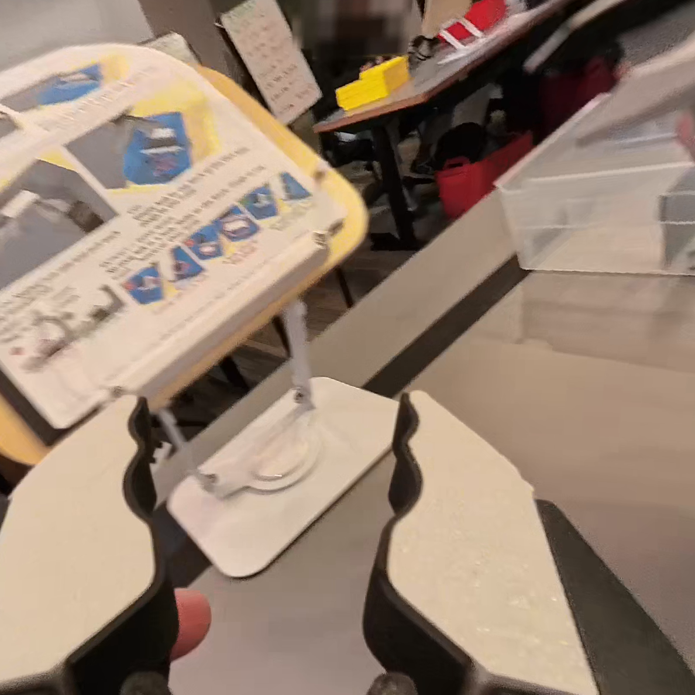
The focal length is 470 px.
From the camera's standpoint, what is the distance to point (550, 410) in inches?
15.74

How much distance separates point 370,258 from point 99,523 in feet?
9.589

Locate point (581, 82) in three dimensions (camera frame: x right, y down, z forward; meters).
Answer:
(1.249, -1.408, 3.211)

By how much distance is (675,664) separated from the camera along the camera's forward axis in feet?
0.204

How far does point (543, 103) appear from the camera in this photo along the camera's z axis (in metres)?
3.386

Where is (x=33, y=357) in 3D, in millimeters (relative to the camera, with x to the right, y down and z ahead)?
(-210, 7, 289)

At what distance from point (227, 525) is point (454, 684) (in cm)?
37.4

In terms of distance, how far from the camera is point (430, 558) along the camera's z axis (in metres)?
0.074

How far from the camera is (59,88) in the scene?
1.379 ft

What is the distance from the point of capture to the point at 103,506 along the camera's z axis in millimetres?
76

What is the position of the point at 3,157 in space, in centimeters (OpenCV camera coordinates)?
(-26.6, -14.3, 35.7)

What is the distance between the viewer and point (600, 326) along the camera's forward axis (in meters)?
0.468

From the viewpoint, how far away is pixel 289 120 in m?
1.638

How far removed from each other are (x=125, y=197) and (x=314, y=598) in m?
0.333

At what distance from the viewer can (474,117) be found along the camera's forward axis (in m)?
3.427
